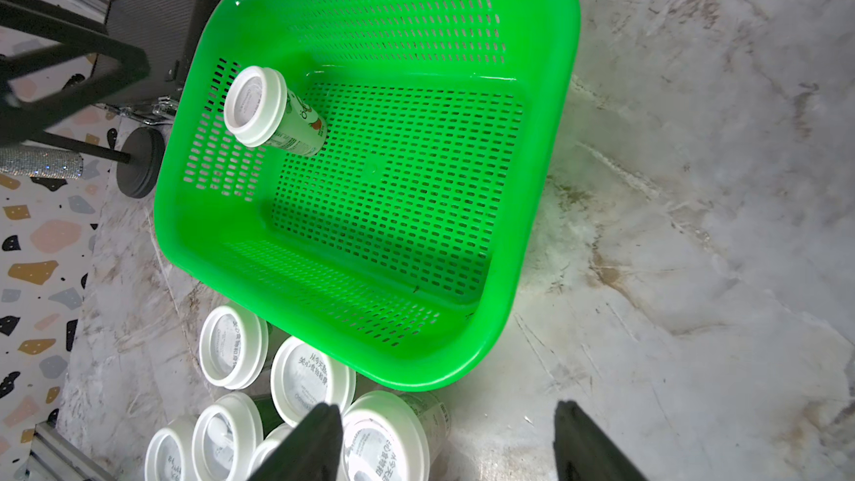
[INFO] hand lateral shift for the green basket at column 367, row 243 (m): 0.08 left
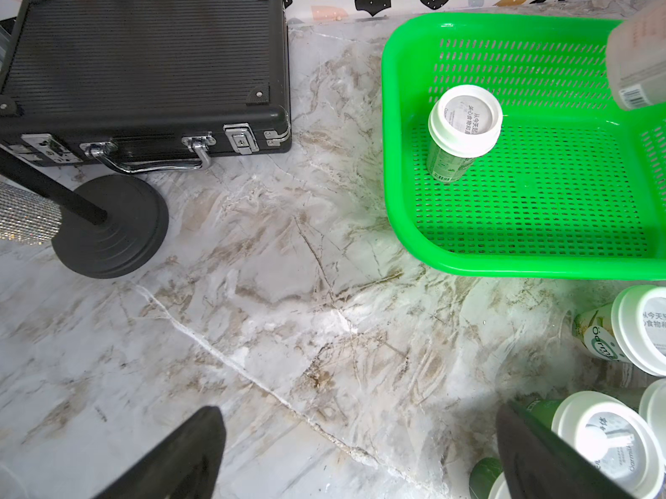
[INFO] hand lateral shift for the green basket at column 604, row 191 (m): 0.30 right
